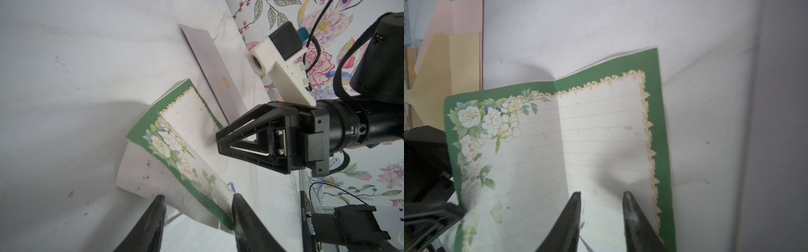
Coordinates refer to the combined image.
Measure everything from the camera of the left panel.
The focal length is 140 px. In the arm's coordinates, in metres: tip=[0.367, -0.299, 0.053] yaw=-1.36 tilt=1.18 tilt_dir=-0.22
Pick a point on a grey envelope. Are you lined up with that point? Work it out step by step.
Grey envelope: at (214, 71)
Spot straight below the gripper: (165, 204)
Gap right in the image ≈ 0.074 m
Gap up in the image ≈ 0.207 m
Image right, in the arm's axes = (cos(yaw), sin(yaw)) = (cos(-1.36), sin(-1.36)) = (0.209, -0.978)
Image up, in the arm's axes = (-sin(yaw), cos(yaw)) = (0.978, 0.209)
Move = gap right × image right + gap up × image up = 0.074 × (0.209, -0.978) + 0.207 × (0.978, 0.209) = (0.218, -0.029) m
Goal = tip + move = (0.367, -0.299) + (0.218, -0.029) = (0.585, -0.328) m
Distance to move = √(0.218² + (-0.029)²) = 0.220 m
Lined up (within 0.02 m)? 0.220 ≥ 0.02, so no
